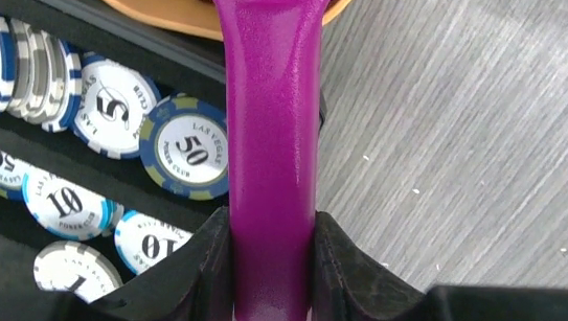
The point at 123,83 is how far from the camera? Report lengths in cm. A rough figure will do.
About 16 centimetres from the camera.
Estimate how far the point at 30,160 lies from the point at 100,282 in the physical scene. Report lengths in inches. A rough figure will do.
Best guess: 2 inches.
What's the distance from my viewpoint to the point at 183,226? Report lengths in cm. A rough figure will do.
Depth: 17 centimetres.
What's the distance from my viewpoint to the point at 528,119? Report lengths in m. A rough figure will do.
Somewhere near 0.18 metres.
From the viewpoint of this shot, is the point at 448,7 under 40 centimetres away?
yes
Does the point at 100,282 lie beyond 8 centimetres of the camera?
yes
